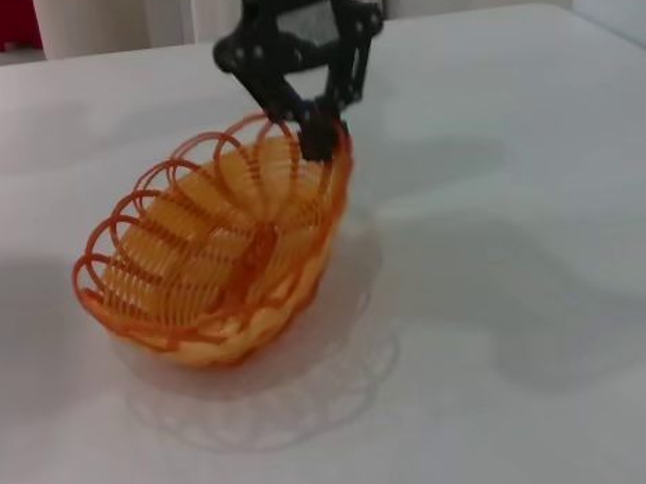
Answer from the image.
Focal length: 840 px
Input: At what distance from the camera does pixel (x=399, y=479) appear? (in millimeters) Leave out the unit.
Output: 323
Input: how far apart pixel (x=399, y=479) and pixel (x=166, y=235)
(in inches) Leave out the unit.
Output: 7.3
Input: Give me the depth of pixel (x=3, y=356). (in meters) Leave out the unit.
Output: 0.404
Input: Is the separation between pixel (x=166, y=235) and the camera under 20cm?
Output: no
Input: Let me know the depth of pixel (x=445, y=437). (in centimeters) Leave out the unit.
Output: 34.0
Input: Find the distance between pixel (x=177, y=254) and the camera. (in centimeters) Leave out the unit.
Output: 43.7
